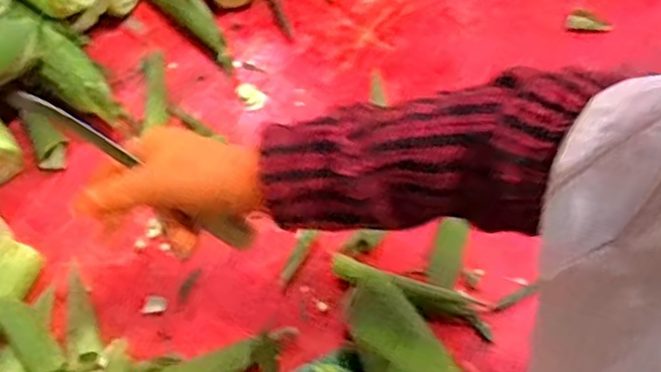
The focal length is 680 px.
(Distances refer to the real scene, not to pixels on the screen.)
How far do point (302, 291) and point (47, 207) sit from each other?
0.938 feet

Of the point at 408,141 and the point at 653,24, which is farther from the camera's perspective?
the point at 653,24

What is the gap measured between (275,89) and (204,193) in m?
0.315

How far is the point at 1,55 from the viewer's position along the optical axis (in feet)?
2.227

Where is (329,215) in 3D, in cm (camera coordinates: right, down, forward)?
(-0.1, 2.1, 47.5)

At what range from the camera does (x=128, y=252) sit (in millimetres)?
672

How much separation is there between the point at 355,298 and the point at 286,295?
0.089 m

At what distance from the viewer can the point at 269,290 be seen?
0.650m

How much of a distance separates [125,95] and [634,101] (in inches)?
23.06

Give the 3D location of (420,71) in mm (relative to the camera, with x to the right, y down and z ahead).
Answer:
(100, -126, 771)

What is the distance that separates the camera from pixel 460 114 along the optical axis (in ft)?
1.420

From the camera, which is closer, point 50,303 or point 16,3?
point 50,303

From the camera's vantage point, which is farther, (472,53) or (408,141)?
(472,53)

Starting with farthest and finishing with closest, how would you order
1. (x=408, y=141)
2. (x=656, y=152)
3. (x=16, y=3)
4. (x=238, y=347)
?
(x=16, y=3) → (x=238, y=347) → (x=408, y=141) → (x=656, y=152)

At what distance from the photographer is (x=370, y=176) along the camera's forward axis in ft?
1.488

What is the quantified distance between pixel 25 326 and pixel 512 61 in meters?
0.581

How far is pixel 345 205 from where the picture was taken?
469 mm

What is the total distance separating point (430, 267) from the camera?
26.28 inches

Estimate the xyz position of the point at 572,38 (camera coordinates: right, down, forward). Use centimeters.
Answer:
(26.9, -16.4, 78.2)

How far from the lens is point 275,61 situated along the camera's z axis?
2.582ft

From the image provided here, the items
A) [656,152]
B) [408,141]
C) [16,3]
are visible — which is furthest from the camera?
[16,3]

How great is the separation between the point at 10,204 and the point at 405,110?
46.0cm

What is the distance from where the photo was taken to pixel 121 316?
637 mm
